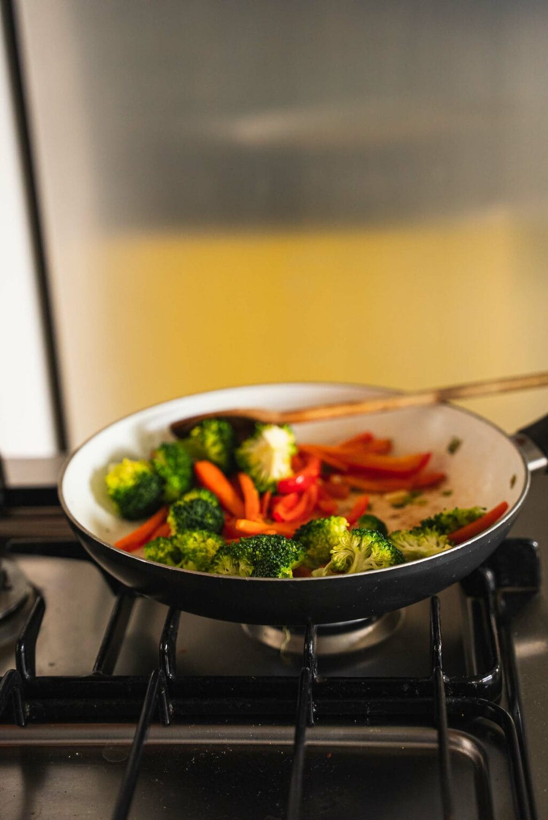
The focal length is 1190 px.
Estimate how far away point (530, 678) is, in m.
0.664
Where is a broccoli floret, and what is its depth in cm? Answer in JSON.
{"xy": [259, 557], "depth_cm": 65.2}
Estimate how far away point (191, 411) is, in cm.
85.9
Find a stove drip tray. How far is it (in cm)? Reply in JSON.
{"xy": [330, 634], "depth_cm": 70.1}
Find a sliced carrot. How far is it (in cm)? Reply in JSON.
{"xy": [392, 482], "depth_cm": 81.3}
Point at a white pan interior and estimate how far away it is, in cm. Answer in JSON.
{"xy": [408, 432], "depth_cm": 85.5}
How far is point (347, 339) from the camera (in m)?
1.082
